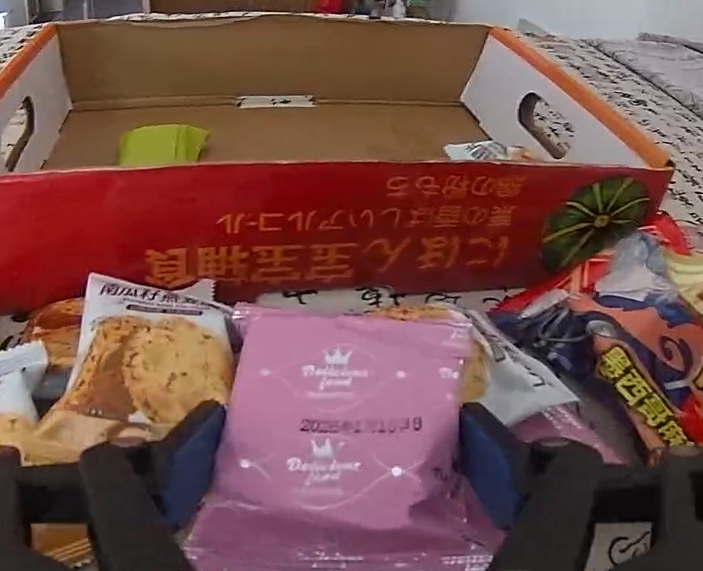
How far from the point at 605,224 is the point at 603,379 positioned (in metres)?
0.089

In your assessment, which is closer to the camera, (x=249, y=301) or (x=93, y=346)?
(x=93, y=346)

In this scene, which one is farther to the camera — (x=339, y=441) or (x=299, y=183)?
(x=299, y=183)

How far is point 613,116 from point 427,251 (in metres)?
0.142

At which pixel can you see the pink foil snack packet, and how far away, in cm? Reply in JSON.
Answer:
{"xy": [343, 442], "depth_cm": 13.9}

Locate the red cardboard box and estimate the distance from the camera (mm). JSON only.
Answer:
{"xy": [295, 226], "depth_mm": 227}

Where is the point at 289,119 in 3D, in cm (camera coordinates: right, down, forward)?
(-4.3, -11.6, 40.7)

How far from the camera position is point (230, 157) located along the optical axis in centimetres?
35.6

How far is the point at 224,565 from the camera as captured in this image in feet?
0.417

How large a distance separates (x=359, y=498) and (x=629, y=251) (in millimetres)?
171

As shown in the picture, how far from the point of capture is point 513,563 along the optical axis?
0.213 ft

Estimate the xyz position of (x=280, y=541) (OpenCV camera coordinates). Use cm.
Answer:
(-1.6, 5.9, 12.7)

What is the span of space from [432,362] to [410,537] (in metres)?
0.048

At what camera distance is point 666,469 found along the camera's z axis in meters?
0.084

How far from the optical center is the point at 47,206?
19.8 cm

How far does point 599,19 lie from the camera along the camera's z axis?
3.980 feet

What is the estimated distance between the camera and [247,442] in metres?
0.140

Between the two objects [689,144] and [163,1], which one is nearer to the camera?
[689,144]

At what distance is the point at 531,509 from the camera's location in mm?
78
